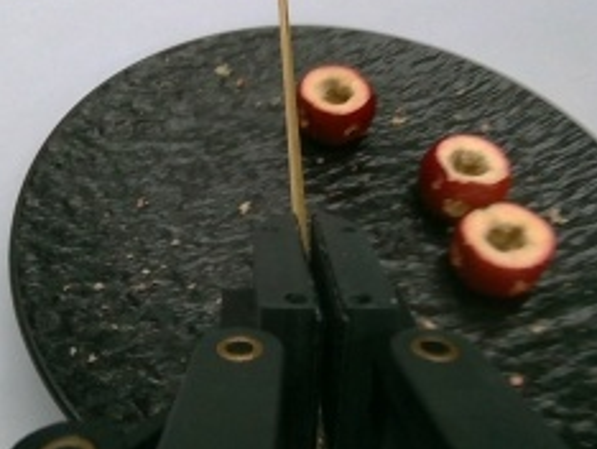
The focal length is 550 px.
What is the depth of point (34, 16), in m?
0.280
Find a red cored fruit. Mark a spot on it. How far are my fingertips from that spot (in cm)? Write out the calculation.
Where the fingertips would meet: pixel (298, 261), depth ~ 11.2 cm
Red cored fruit: pixel (503, 238), depth ~ 17.5 cm
Forward = object depth - fingertip depth = 17.5 - 11.2 = 6.3 cm
Right of the fingertips ~ 7.1 cm
Down from the fingertips ~ -0.4 cm
Straight-line distance = sqrt(forward**2 + right**2 + down**2) = sqrt(6.3**2 + 7.1**2 + (-0.4)**2) = 9.5 cm
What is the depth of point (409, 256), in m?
0.183
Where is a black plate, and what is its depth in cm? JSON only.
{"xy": [154, 182], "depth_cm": 19.1}
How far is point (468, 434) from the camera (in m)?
0.056
